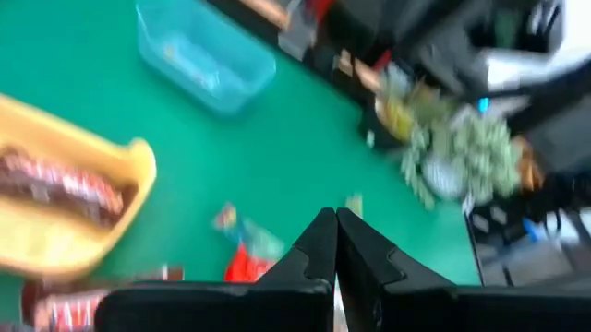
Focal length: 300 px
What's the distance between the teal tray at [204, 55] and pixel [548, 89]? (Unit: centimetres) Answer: ~54.6 centimeters
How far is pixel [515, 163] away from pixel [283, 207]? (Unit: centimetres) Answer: ~39.7 centimeters
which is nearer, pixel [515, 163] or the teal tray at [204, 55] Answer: the teal tray at [204, 55]
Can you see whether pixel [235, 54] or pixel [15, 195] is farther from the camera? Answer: pixel [235, 54]
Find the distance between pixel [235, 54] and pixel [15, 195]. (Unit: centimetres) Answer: ~28.7 centimeters
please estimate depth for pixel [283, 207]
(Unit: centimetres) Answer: ~34.3 centimeters
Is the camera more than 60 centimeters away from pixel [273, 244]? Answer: no
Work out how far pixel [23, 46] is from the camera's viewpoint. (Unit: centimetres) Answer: ~28.8 centimeters
